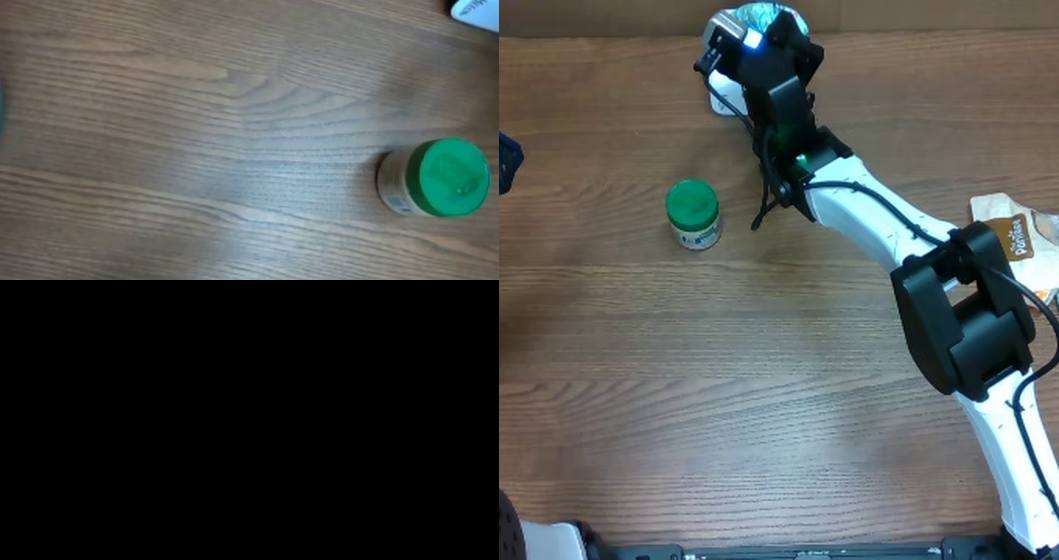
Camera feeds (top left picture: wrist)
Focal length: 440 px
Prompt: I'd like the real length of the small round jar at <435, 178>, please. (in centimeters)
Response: 10.3 cm

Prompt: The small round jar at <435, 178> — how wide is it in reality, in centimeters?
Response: 6.1 cm

